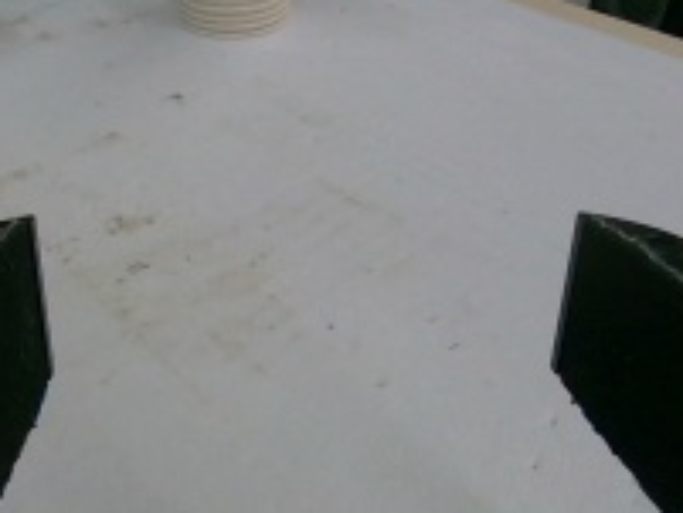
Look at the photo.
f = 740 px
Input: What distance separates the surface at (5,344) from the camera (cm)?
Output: Roughly 9.0 cm from the viewpoint.
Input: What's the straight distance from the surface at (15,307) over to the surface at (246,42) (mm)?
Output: Roughly 393 mm in a straight line.
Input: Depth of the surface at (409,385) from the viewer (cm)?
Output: Roughly 25.4 cm from the viewpoint.
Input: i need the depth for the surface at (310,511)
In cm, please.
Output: Somewhere near 21.4 cm.
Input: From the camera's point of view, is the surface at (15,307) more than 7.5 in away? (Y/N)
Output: N
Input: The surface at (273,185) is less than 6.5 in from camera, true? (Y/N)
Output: N
